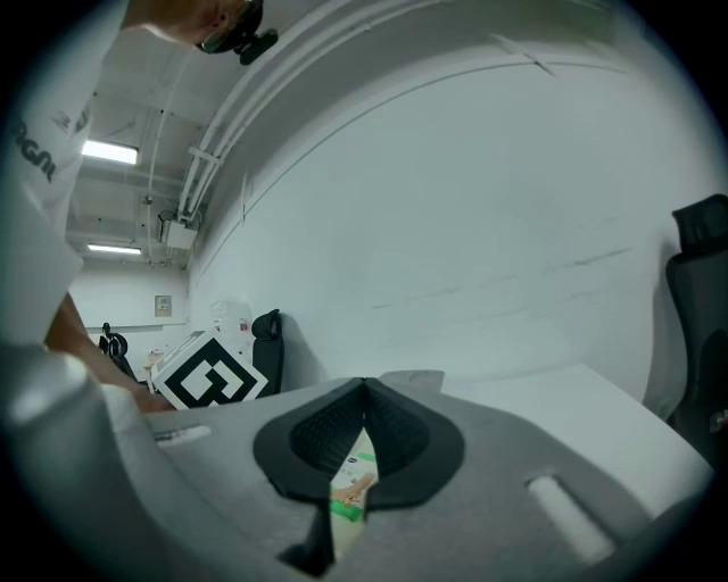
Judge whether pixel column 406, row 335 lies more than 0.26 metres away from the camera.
yes
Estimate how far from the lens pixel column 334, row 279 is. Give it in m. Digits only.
0.782
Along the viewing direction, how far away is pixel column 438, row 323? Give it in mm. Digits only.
554
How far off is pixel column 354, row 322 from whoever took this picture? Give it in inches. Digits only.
28.5
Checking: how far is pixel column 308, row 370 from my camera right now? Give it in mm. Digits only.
858
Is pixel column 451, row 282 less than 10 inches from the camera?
no
